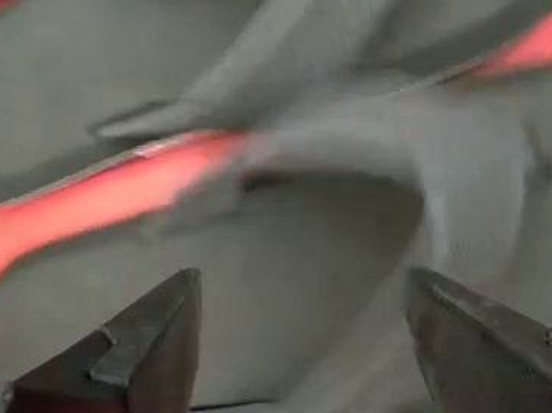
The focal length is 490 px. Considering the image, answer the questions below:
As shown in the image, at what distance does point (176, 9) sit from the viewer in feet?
0.626

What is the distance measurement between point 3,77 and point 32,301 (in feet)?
0.324

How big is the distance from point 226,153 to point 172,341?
0.409 ft

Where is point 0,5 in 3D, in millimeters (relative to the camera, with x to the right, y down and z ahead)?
(-117, -85, 200)

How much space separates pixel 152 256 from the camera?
20.5 cm

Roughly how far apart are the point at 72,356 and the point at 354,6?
0.469ft

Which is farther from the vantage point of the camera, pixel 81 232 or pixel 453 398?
pixel 81 232

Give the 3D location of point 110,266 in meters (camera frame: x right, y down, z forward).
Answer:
(-0.072, 0.026, 0.209)

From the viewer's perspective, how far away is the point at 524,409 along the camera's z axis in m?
0.069

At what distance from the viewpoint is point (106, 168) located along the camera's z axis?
0.207 metres

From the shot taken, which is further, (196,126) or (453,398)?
(196,126)

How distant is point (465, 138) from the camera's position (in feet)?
0.541

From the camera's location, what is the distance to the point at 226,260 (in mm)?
199

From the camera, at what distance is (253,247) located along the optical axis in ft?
0.647

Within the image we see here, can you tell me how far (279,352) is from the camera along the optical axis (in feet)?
0.637

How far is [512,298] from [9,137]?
0.686 ft

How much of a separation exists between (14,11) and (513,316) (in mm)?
213

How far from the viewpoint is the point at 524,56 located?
0.184 m

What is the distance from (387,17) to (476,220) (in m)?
0.078

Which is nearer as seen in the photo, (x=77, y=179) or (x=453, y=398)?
(x=453, y=398)

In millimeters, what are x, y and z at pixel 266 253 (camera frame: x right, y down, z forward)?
(-4, 19, 196)
